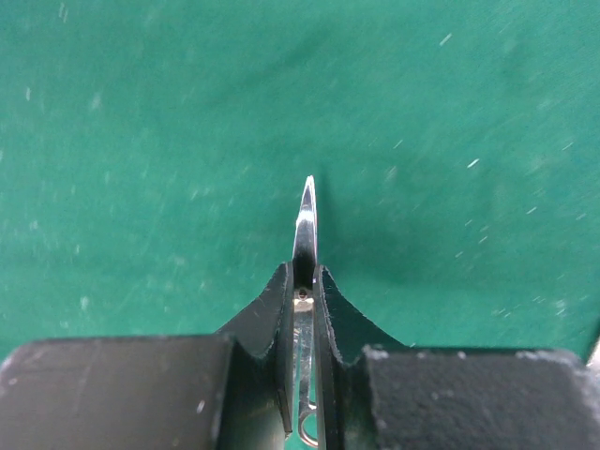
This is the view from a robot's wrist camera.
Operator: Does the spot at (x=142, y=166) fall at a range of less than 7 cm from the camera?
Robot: No.
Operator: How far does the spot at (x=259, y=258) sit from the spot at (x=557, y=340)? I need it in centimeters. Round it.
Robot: approx 14 cm
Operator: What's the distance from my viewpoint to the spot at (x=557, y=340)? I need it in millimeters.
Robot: 163 mm, roughly.
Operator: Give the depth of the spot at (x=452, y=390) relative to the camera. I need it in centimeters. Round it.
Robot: It's 3 cm away.
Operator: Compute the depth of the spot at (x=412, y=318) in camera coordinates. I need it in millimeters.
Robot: Around 171 mm.
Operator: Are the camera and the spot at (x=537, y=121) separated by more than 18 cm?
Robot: No.
